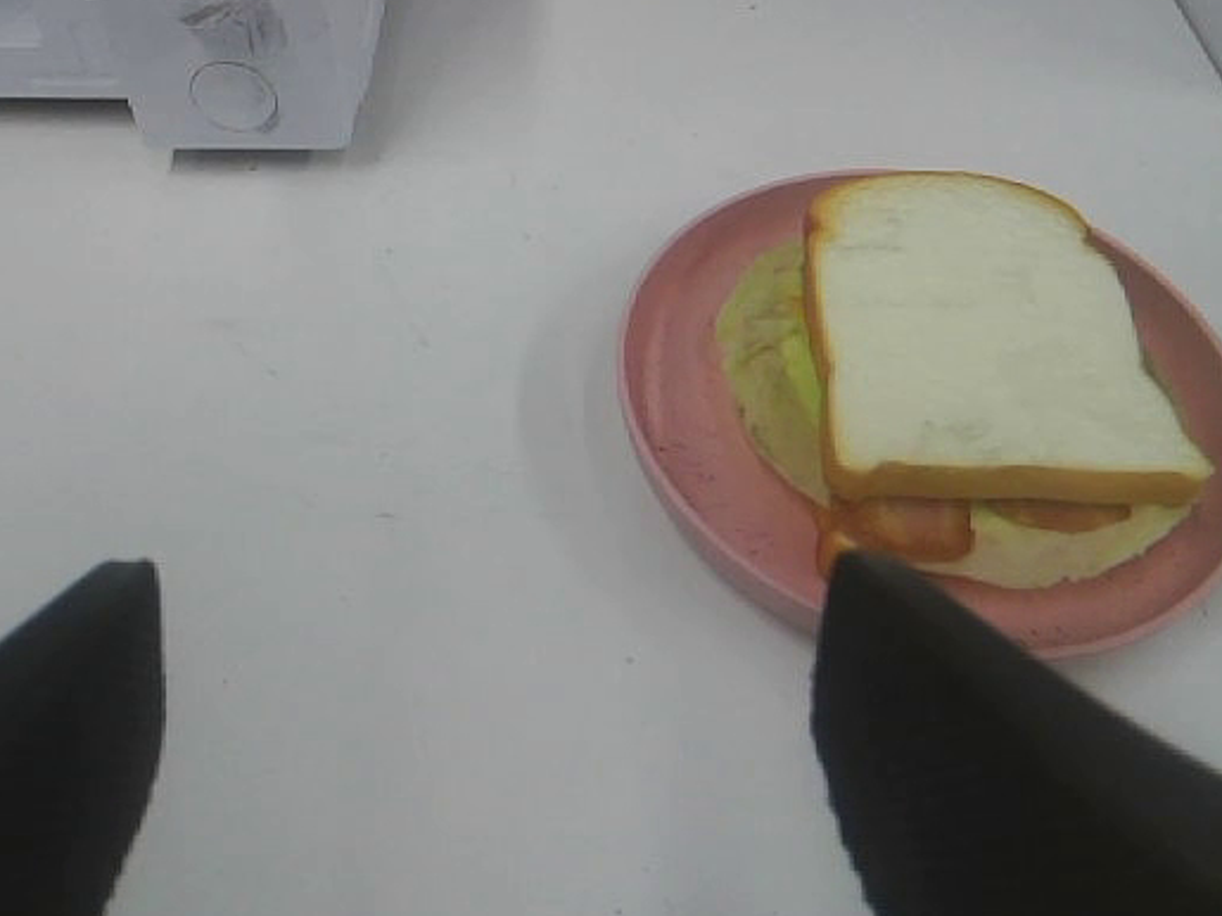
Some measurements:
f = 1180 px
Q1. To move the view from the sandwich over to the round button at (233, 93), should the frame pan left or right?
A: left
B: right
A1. A: left

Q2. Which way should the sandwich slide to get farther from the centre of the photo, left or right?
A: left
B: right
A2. B: right

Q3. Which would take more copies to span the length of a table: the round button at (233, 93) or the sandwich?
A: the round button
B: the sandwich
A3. A: the round button

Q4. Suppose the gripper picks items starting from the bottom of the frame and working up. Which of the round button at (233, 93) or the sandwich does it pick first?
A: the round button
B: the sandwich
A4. B: the sandwich

